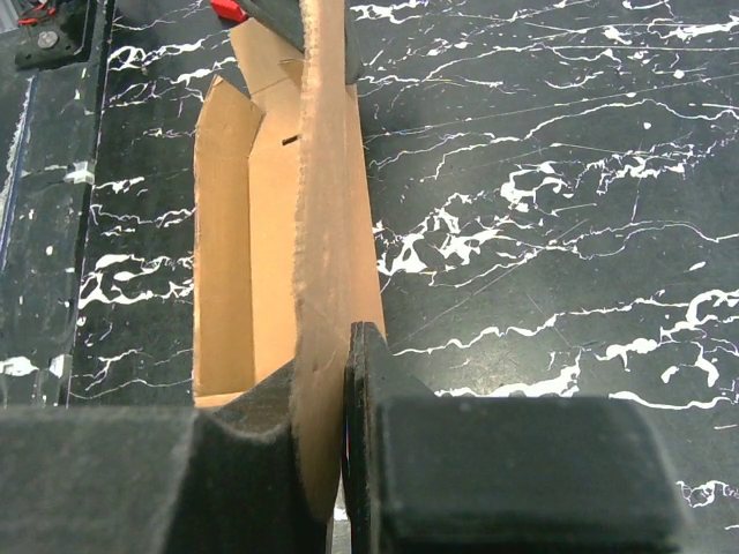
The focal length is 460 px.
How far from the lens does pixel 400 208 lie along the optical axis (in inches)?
12.25

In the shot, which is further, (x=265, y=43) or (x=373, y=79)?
(x=373, y=79)

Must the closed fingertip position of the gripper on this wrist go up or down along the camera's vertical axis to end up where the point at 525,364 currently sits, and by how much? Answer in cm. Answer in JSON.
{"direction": "down", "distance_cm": 3.2}

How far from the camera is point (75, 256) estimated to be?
34.3 centimetres

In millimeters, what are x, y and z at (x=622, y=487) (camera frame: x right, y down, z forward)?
(17, 14, 31)

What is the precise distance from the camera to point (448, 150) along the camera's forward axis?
320mm

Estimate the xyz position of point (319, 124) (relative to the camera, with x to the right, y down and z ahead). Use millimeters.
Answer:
(-13, -41, 117)

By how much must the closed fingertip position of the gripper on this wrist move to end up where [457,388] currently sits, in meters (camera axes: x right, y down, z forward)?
(0.060, 0.046, 0.118)

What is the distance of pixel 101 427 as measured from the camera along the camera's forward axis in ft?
0.107

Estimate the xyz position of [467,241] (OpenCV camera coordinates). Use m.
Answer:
(0.063, -0.026, 0.296)

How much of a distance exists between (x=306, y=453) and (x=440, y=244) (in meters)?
0.233

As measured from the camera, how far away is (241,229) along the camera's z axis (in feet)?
0.947

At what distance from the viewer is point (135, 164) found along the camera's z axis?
0.359 meters

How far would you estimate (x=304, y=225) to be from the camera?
10.2cm

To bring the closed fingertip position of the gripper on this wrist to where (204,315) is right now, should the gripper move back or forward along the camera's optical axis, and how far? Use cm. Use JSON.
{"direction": "forward", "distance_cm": 10.0}

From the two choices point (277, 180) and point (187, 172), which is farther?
point (187, 172)

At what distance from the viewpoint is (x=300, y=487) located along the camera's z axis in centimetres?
7.2

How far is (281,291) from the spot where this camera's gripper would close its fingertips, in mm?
144

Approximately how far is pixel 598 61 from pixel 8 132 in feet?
1.591

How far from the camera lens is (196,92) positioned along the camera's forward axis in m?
0.374

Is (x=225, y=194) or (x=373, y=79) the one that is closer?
(x=225, y=194)

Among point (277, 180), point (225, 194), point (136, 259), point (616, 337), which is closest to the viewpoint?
point (616, 337)

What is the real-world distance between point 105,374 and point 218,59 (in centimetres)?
26.8

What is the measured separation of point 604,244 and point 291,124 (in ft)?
0.724

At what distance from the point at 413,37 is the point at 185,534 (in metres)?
0.390

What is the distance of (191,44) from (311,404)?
0.411m

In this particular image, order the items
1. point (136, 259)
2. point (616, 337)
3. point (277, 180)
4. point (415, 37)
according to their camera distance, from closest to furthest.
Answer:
point (616, 337), point (277, 180), point (136, 259), point (415, 37)
